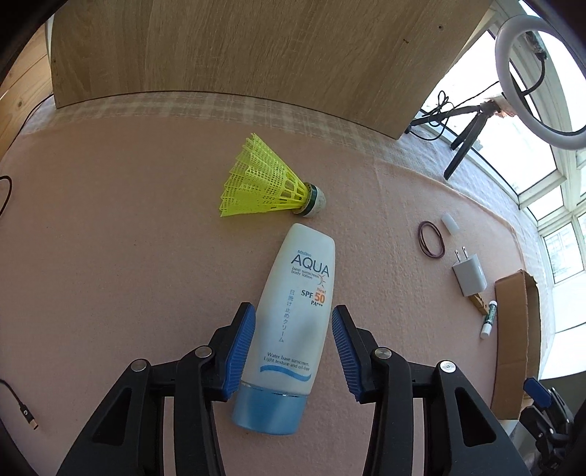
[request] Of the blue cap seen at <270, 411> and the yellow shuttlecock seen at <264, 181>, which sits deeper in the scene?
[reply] The yellow shuttlecock.
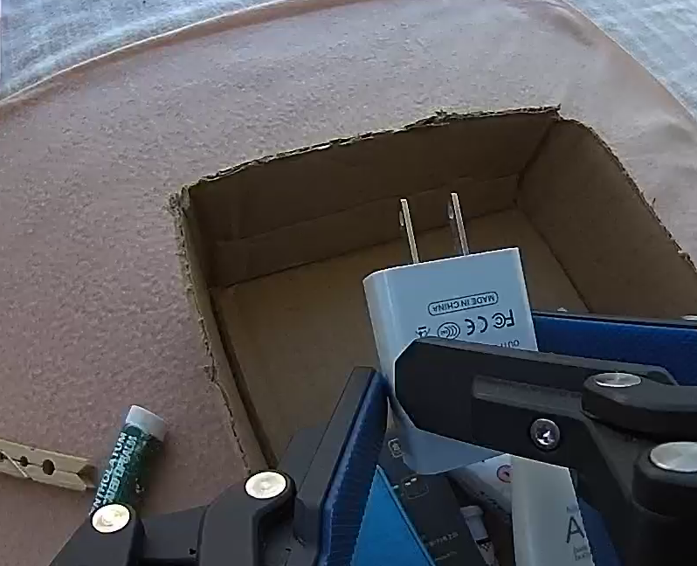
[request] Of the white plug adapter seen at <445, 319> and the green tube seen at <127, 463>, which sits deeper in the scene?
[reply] The green tube.
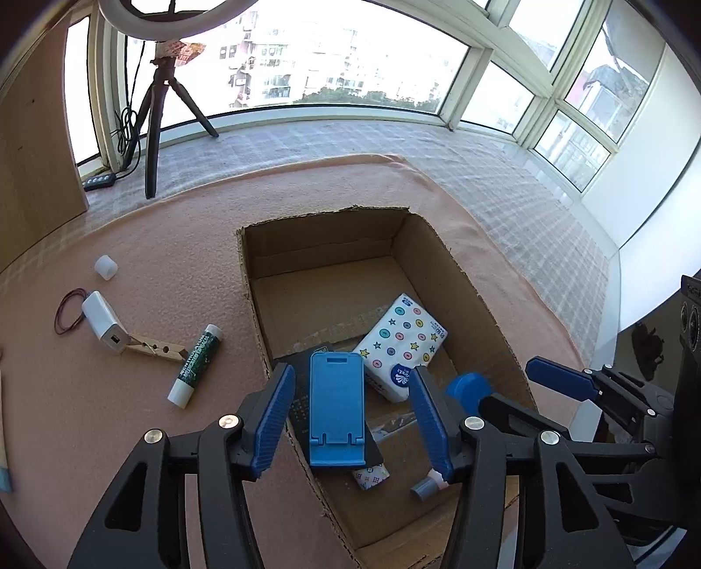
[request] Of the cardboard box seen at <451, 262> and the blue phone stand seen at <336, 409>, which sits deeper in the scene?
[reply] The cardboard box.
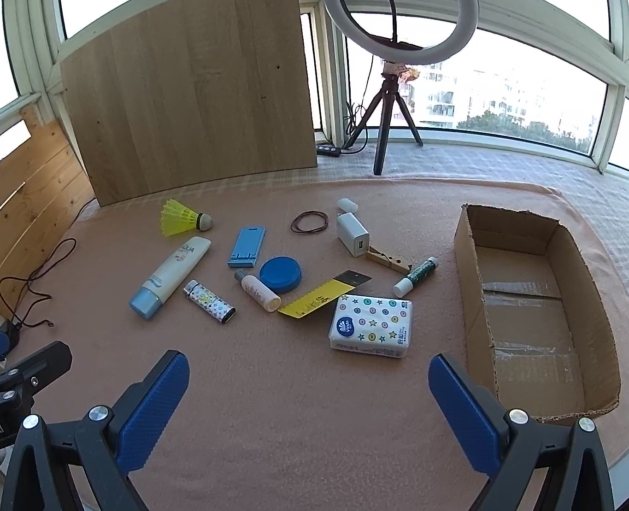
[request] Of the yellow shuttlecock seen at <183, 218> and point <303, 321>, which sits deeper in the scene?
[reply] The yellow shuttlecock seen at <183, 218>.
